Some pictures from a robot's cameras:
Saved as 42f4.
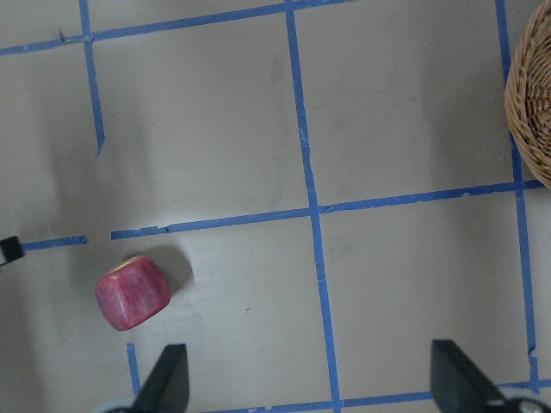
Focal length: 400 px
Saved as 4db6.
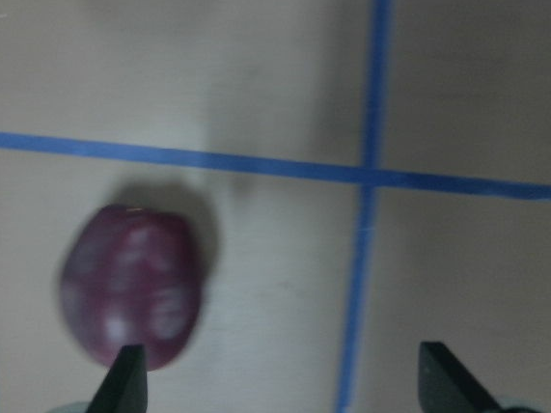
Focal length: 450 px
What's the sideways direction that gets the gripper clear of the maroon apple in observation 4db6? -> right
